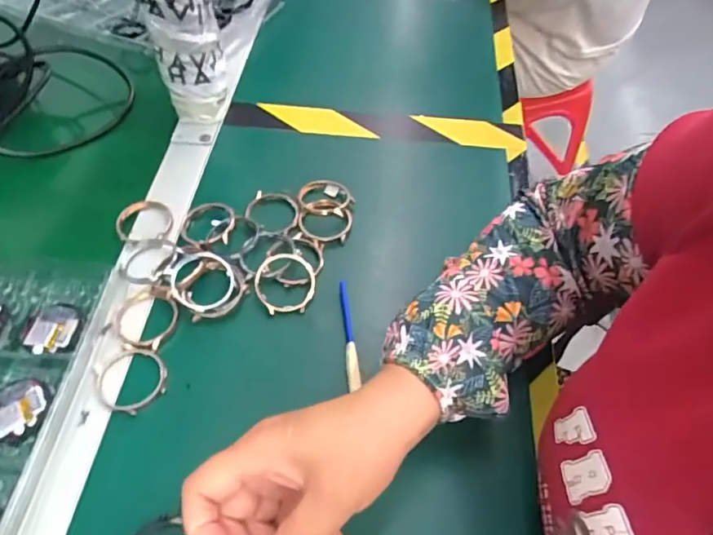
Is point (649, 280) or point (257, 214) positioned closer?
point (649, 280)

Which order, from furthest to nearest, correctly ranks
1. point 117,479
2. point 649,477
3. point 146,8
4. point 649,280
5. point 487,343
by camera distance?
point 146,8
point 117,479
point 487,343
point 649,280
point 649,477

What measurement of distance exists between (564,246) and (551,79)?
33.78 inches

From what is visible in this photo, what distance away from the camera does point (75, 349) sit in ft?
1.224

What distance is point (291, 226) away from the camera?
45.3 centimetres

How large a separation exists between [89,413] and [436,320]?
239 mm

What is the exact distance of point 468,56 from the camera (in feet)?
2.808

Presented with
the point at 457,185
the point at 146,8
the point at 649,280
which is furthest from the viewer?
the point at 457,185

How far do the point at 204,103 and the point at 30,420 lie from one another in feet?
1.031

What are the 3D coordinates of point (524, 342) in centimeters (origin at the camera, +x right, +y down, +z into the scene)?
(10.6, 4.7, 33.3)

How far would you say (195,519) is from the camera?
248 millimetres

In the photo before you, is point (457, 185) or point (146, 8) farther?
point (457, 185)

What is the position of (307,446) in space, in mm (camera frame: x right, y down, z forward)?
(-23, 86, 252)

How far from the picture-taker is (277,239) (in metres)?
0.438

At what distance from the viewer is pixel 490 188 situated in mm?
511

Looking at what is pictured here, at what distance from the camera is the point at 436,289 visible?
1.064 ft

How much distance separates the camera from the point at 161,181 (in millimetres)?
503

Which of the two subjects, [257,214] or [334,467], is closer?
[334,467]

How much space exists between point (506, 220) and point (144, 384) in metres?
0.276

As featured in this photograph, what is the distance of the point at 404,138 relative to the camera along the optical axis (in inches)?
20.97

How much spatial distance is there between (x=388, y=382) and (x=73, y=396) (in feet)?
0.733

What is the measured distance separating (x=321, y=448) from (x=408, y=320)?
3.87 inches

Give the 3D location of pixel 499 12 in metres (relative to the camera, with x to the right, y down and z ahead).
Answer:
(0.211, -0.377, 0.775)
